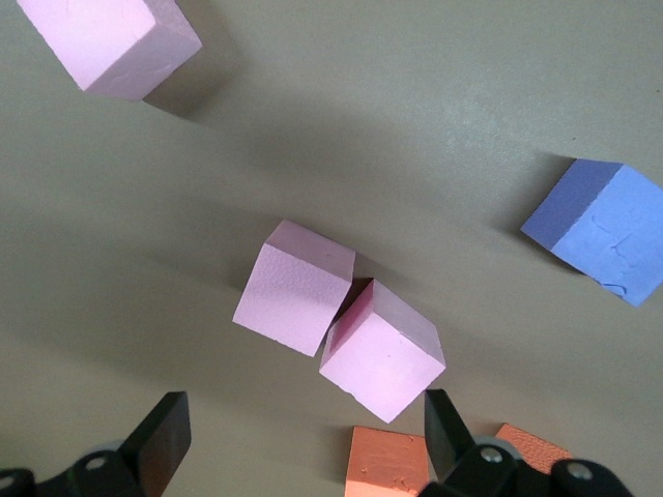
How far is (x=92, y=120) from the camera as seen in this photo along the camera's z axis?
30.1cm

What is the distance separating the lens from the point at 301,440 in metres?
0.360

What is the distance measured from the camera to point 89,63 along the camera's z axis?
0.229 m

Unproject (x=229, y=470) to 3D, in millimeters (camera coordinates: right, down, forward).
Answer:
(-100, 212, 382)

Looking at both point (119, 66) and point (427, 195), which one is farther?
point (427, 195)

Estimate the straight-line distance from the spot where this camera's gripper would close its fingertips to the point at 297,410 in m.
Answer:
0.205

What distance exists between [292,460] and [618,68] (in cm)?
39.4

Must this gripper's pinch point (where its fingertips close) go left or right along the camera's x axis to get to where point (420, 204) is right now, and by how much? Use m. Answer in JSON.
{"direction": "right", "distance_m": 0.073}

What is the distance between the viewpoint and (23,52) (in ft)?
0.961

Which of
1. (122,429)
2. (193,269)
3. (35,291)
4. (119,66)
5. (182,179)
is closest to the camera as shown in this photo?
(119,66)

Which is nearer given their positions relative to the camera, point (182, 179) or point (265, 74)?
point (265, 74)

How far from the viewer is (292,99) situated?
10.94 inches

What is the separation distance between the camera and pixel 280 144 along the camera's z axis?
11.33 inches

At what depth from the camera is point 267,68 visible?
0.900ft

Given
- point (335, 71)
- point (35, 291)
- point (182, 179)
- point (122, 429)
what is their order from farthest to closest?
point (122, 429) > point (35, 291) > point (182, 179) > point (335, 71)

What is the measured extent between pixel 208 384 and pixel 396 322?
19.3 centimetres

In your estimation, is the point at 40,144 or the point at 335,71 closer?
the point at 335,71

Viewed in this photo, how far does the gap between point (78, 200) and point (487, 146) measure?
31.6 centimetres

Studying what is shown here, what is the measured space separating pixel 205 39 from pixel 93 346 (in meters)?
0.279

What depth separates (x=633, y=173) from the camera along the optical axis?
21.0 centimetres

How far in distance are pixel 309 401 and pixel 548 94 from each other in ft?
0.970

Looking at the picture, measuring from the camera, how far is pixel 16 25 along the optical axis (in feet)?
0.945

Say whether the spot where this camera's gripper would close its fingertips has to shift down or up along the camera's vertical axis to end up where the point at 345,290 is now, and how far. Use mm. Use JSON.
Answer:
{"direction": "up", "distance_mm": 35}

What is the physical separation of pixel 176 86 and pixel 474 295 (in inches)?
10.49

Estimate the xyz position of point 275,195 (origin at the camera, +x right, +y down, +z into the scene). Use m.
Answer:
(-0.043, -0.041, 0.299)

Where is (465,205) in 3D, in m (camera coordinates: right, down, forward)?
(0.093, -0.031, 0.283)

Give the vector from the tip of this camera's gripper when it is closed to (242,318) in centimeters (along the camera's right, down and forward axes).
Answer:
(-4.8, -1.6, 9.5)
